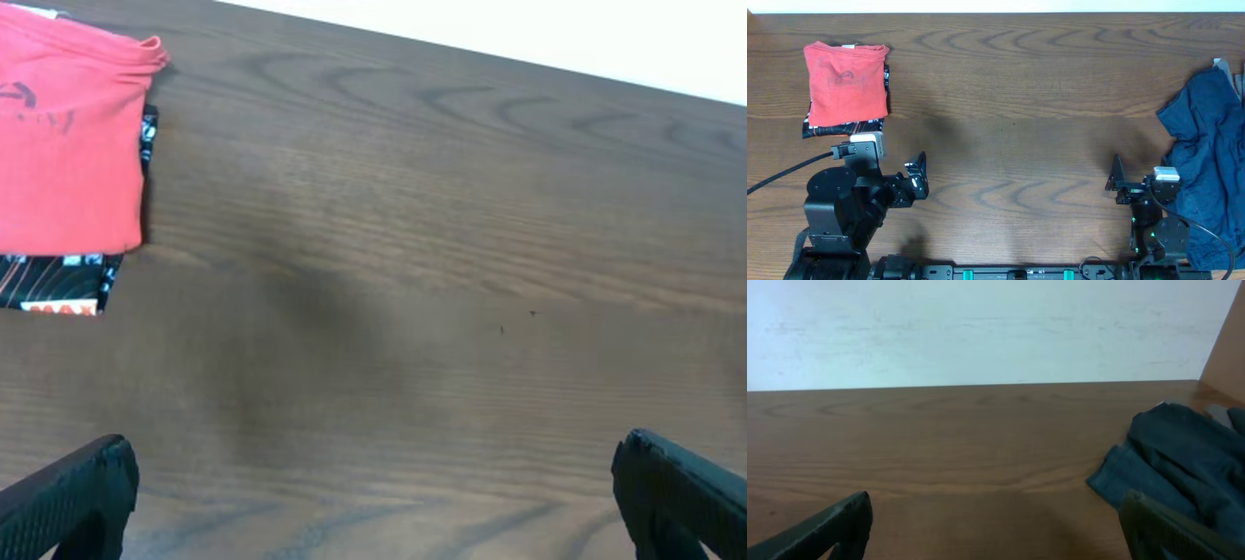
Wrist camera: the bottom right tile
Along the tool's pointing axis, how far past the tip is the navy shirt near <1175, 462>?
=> 0.178 m.
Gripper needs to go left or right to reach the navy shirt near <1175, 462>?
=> Right.
